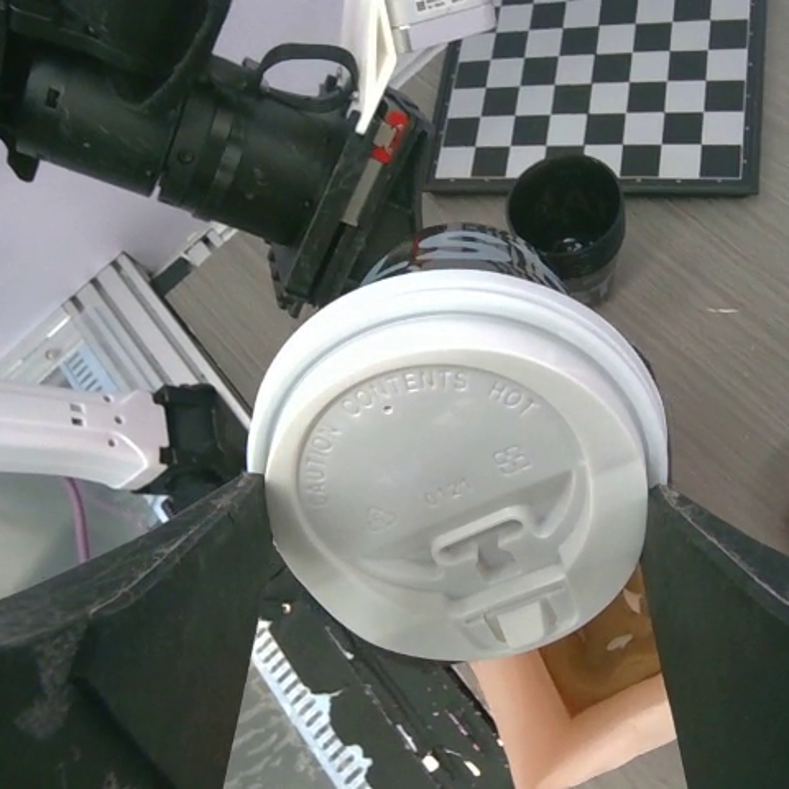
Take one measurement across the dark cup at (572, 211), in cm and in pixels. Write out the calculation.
Actual size: about 9.9 cm
Edge pixels: (531, 167), (616, 259)
Size in pixels = sqrt((616 - 531)^2 + (259 - 167)^2) = 125 px
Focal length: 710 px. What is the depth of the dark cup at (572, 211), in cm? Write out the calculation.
Depth = focal length * actual size / size in pixels = 710 * 9.9 / 125 = 56.2 cm
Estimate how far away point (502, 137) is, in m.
0.701
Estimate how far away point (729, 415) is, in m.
0.591
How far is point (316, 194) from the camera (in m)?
0.288
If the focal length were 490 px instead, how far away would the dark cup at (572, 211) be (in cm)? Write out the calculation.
Depth = focal length * actual size / size in pixels = 490 * 9.9 / 125 = 38.8 cm
